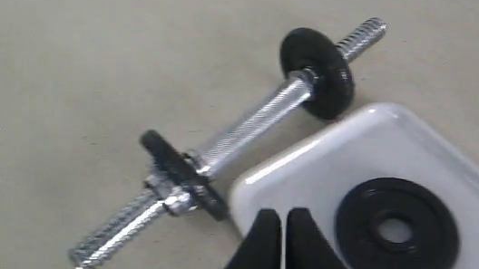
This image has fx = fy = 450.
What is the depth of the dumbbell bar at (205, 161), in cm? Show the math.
Real size ≈ 31.4 cm
Edges: (69, 256), (362, 52)
Apparent size = √((362 − 69)² + (256 − 52)²) = 357 px
Distance from the camera = focal length × real size / apparent size = 450 × 31.4 / 357 = 39.6 cm
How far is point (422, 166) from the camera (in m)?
0.399
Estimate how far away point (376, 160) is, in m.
0.408
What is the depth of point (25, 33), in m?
0.614
